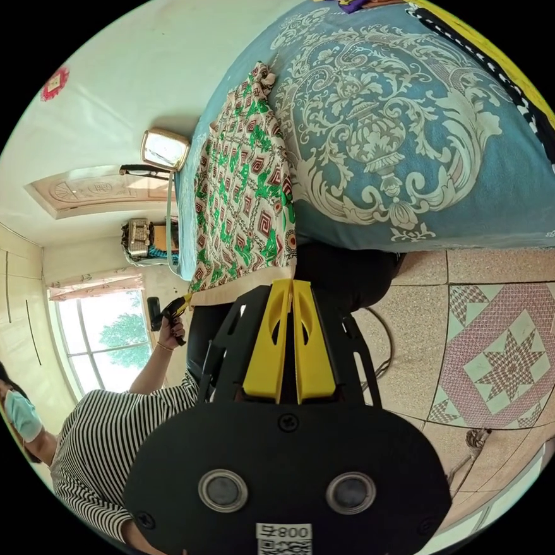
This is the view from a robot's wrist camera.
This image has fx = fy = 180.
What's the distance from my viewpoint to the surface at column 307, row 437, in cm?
3.8 cm
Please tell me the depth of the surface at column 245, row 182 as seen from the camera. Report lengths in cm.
38.8 cm
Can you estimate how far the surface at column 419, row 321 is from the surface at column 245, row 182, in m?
0.783 m
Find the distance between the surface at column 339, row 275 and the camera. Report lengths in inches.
11.1 in
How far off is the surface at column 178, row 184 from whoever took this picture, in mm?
1290 mm
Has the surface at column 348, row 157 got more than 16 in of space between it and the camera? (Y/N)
N
